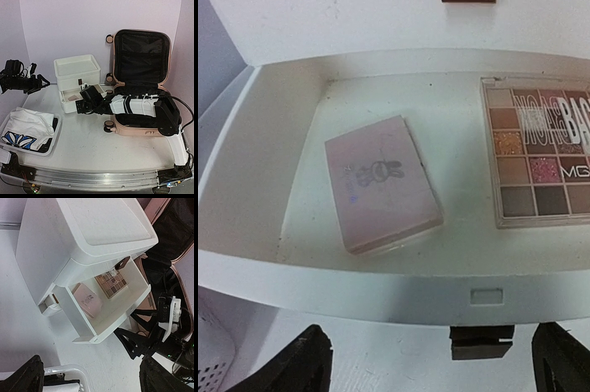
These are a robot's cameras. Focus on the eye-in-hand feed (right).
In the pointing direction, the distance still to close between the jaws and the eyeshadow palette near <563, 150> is 3.5 inches.
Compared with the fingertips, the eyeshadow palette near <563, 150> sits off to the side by 3.0 inches to the right.
